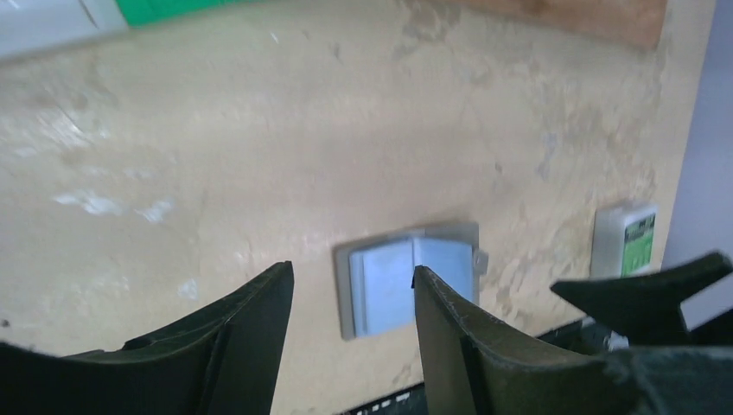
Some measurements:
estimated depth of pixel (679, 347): 27.7cm
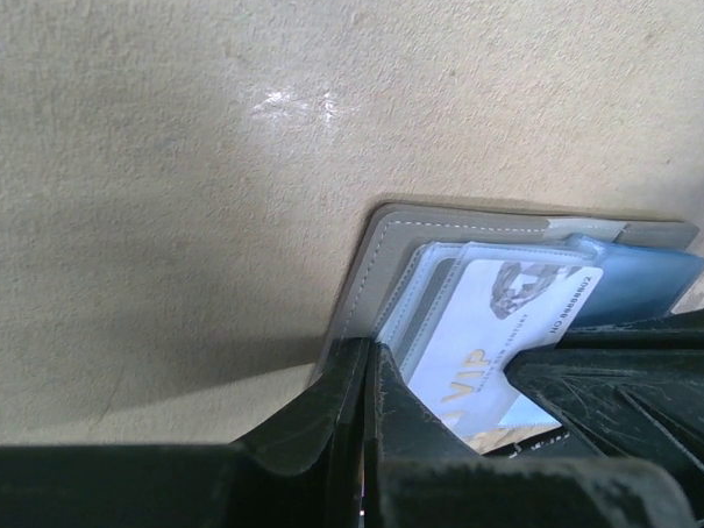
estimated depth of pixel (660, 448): 16.2cm
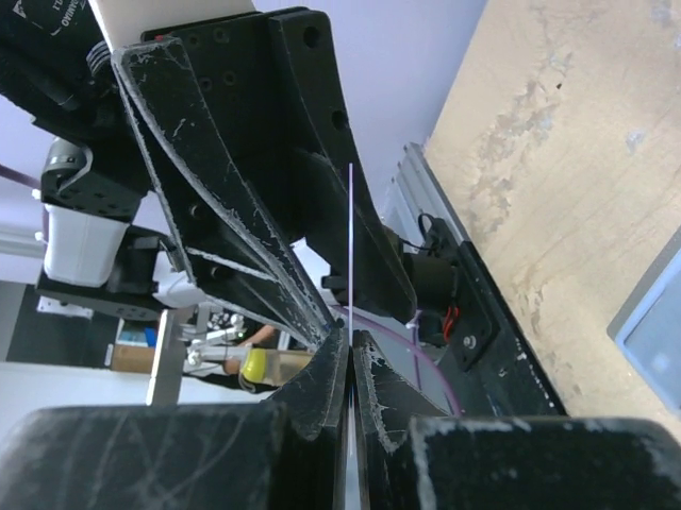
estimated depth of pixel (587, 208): 35.5cm
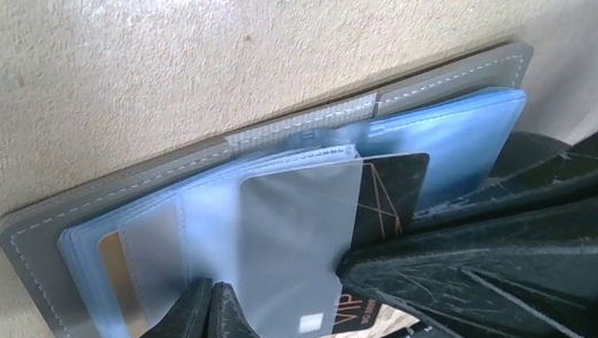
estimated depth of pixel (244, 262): 14.5cm
